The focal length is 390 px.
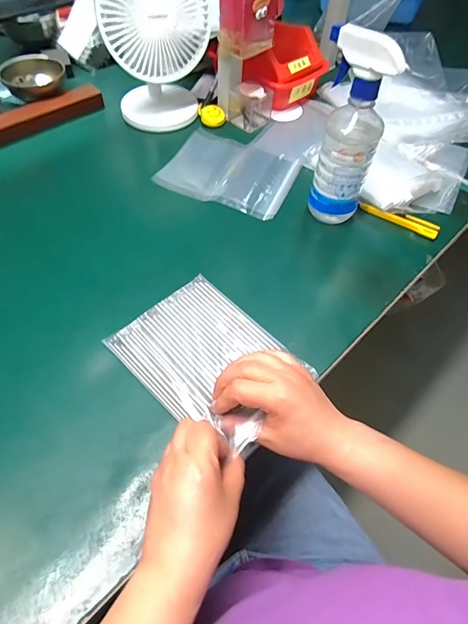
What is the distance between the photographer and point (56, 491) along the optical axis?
1.121 feet

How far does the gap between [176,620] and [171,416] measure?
163 mm

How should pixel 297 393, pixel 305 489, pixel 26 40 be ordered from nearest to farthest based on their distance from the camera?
pixel 297 393 < pixel 305 489 < pixel 26 40

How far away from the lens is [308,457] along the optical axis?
338 millimetres

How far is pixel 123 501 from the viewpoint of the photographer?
0.34m

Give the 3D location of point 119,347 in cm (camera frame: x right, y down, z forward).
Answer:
(-12.3, 3.9, 41.5)

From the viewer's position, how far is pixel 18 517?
0.33 meters

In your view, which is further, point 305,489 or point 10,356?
point 305,489

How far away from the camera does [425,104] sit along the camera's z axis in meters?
0.72

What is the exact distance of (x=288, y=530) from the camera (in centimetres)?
49.8

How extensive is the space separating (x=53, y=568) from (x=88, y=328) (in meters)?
0.23

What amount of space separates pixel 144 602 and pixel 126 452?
0.13 m

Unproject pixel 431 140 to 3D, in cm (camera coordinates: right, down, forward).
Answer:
(33.1, -28.7, 64.6)

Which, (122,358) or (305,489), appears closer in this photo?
(122,358)

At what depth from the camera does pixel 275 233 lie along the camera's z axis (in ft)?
1.88

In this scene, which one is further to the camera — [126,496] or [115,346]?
[115,346]

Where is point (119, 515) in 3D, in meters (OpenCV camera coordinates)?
(-0.098, 0.174, 0.331)

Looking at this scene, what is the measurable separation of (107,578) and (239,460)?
0.14 metres

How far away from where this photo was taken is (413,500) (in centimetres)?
32.7

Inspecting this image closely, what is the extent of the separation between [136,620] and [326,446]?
0.616 ft

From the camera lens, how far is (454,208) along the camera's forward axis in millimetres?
592

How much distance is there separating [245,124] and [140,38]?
0.704 ft

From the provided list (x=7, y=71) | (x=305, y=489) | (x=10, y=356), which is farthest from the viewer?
(x=7, y=71)
